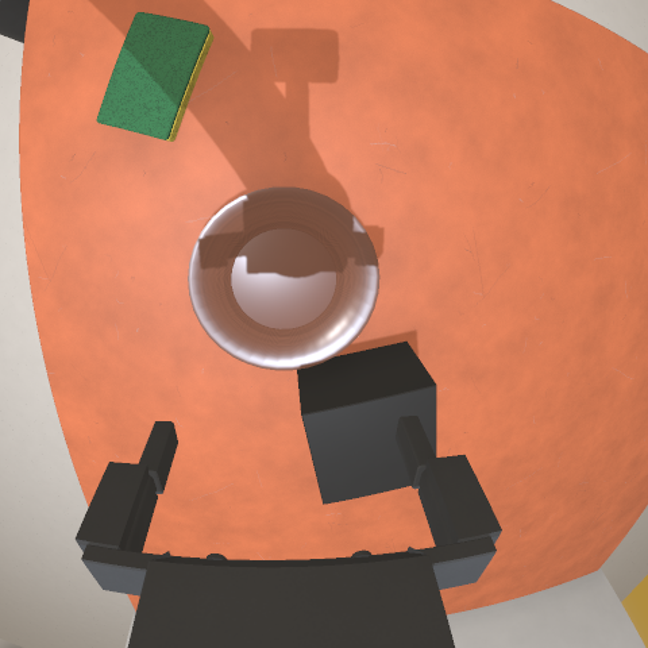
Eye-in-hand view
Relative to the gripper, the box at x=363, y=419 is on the right.
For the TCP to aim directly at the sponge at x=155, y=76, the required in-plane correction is 3 in to the left and 6 in up.
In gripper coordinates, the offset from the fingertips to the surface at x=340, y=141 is 2 in to the right, 4 in up and 7 in forward.
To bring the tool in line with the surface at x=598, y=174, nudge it right.
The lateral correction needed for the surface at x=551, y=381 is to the right.
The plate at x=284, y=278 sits 7 in from the gripper's fingertips.
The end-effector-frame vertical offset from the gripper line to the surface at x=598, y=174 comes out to 4 in up.
